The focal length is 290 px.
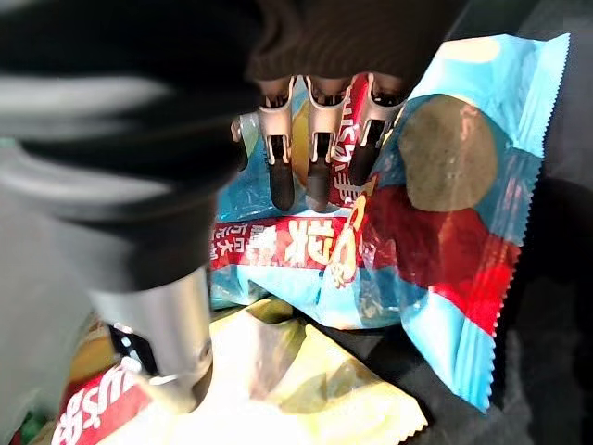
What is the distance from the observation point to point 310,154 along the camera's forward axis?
0.467ft

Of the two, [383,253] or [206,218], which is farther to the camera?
[383,253]

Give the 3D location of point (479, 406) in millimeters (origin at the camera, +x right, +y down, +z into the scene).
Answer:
(60, 52, 89)

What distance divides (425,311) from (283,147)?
0.297 feet

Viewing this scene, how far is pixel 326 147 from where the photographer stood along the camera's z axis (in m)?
0.14

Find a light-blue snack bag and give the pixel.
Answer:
(455, 233)

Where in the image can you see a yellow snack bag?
[297, 388]

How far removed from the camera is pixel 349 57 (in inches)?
2.93

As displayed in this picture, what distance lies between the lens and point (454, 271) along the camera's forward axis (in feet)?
0.33

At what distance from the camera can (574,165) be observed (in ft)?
0.38

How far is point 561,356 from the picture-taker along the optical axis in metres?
0.10

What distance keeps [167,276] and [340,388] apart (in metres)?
0.09

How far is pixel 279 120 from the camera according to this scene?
12.6cm

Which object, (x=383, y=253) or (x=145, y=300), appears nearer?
(x=145, y=300)

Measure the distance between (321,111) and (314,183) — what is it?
0.122ft

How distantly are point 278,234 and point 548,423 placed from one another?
0.415 feet

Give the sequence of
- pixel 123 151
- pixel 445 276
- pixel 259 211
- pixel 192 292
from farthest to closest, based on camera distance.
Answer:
pixel 259 211 > pixel 445 276 > pixel 192 292 > pixel 123 151

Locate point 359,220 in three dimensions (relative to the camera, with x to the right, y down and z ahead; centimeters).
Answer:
(3.2, -0.7, 12.1)

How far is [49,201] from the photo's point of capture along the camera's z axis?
0.05 m
